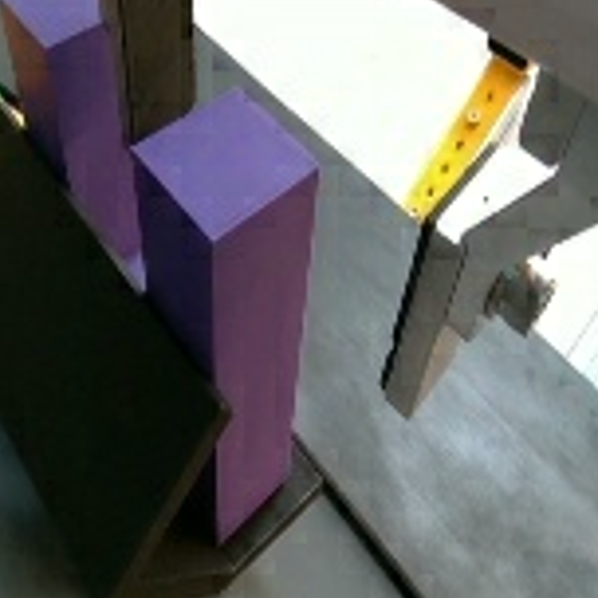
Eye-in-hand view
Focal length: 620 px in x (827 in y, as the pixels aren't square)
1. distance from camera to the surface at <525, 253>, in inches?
4.0 in
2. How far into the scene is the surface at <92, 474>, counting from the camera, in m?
0.149 m
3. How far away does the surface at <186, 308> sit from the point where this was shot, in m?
0.141 m
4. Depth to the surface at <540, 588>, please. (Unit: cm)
35.0 cm
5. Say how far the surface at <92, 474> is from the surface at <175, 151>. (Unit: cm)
6.4 cm
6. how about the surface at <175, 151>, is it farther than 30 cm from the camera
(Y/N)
N
